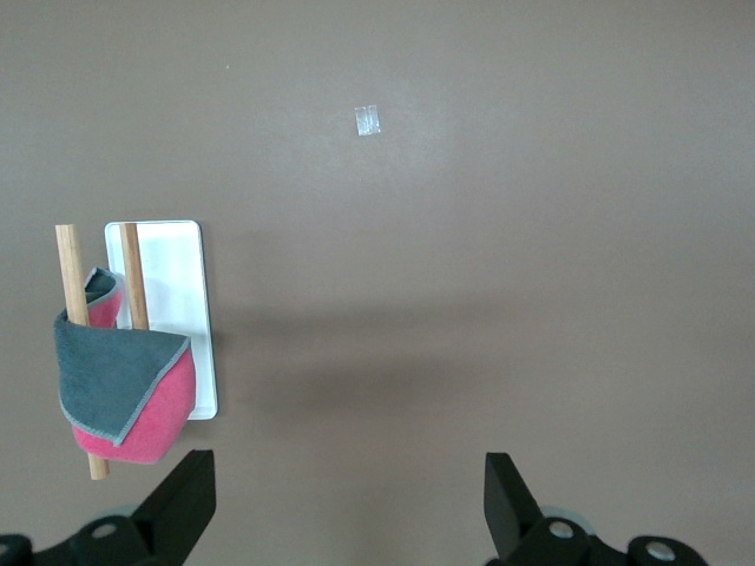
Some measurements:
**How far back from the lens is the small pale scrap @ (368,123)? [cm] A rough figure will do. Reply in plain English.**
The distance between the lens and the small pale scrap @ (368,123) is 51 centimetres.

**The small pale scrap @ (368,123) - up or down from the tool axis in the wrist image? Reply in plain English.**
Seen from the hand camera, aiming at the small pale scrap @ (368,123) calls for a shift up.

